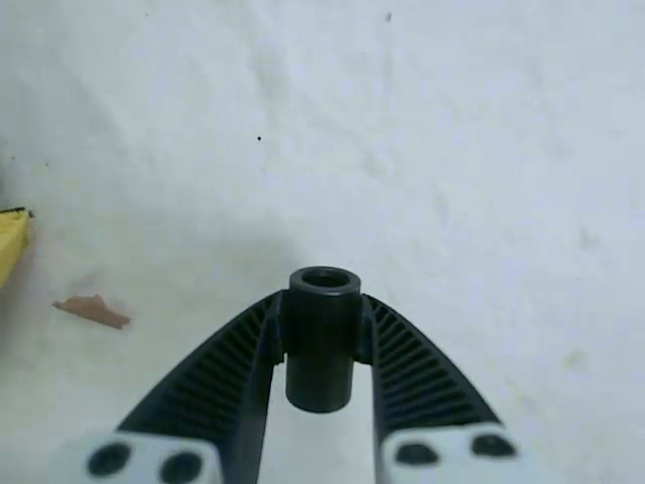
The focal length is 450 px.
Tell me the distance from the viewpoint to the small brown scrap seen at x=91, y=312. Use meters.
~0.158 meters.
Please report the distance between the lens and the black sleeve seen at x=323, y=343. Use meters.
~0.121 meters.
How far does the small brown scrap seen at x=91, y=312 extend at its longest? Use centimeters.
~2.2 centimeters.
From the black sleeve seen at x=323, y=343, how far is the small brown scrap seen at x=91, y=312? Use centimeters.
~8.9 centimeters.
